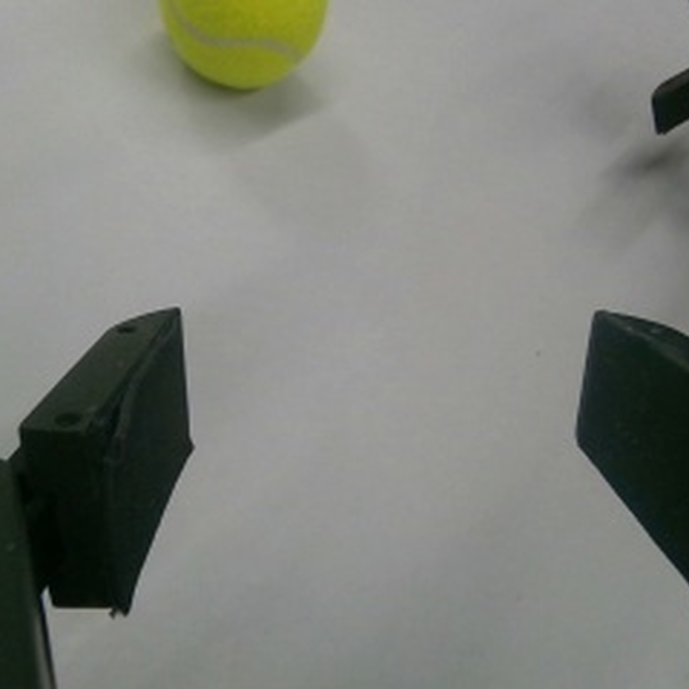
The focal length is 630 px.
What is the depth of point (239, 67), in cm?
23.9
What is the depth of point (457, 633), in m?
0.20
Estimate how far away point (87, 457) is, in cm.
6.9
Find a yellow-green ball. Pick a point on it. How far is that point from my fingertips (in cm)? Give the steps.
Where the fingertips would meet: at (377, 355), depth: about 11.2 cm
Yellow-green ball: at (242, 41), depth: about 22.8 cm
Forward = object depth - fingertip depth = 22.8 - 11.2 = 11.6 cm
Right of the fingertips: about -3.9 cm
Down from the fingertips: about -11.3 cm
Straight-line distance = sqrt(forward^2 + right^2 + down^2) = sqrt(11.6^2 + (-3.9)^2 + (-11.3)^2) = 16.7 cm
